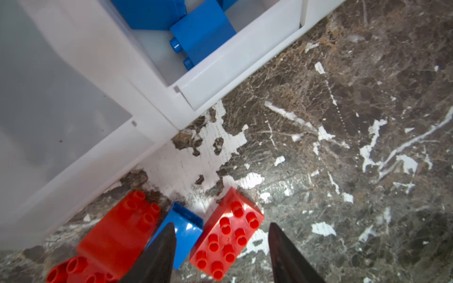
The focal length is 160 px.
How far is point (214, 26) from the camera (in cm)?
11.2
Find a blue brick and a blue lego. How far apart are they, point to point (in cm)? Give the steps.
Blue brick: pixel (145, 14), depth ≈ 10.8 cm
Blue lego: pixel (203, 30), depth ≈ 11.2 cm
Difference in the image plane ≈ 4.0 cm
Depth difference = 11.2 − 10.8 = 0.4 cm
Total distance = √(difference in the image plane² + depth difference²) = √(4.0² + 0.4²) = 4.0 cm
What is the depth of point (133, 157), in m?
0.100
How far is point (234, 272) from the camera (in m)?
0.154
